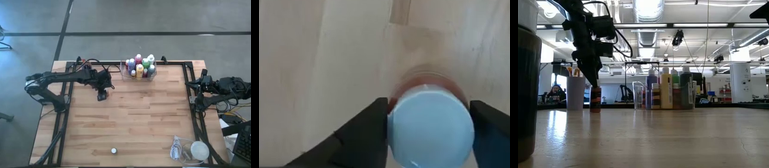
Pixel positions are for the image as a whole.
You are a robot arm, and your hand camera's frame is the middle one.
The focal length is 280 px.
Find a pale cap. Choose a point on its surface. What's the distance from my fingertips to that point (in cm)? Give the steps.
Where the fingertips would meet: pixel (430, 110), depth ~ 11.0 cm
Pale cap: pixel (429, 134), depth ~ 8.7 cm
Ahead = object depth - fingertip depth = 8.7 - 11.0 = -2.3 cm
Right of the fingertips ~ -0.2 cm
Down from the fingertips ~ 0.4 cm
Total distance = sqrt(ahead**2 + right**2 + down**2) = sqrt((-2.3)**2 + (-0.2)**2 + 0.4**2) = 2.3 cm
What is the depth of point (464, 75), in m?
0.182
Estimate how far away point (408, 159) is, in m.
0.088
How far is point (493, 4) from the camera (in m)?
0.180
